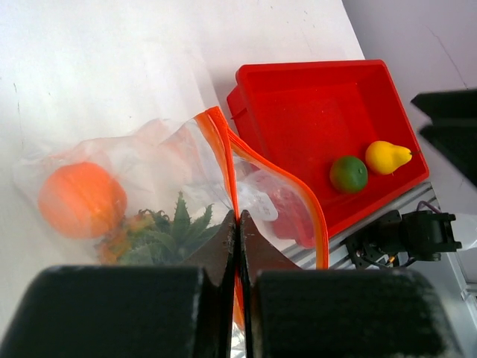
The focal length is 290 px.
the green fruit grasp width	6.8 centimeters.
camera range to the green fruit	54.2 centimeters.
